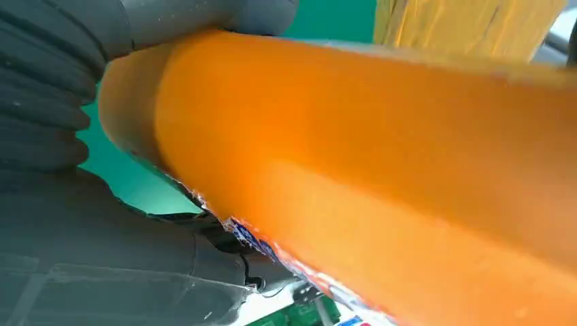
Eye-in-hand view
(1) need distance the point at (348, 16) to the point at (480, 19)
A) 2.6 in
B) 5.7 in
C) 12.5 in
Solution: B
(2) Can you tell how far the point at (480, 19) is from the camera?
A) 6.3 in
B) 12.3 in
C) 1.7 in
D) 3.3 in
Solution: B
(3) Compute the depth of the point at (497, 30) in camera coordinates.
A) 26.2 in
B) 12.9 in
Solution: B
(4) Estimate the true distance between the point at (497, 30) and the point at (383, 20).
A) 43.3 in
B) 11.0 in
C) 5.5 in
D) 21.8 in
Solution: C
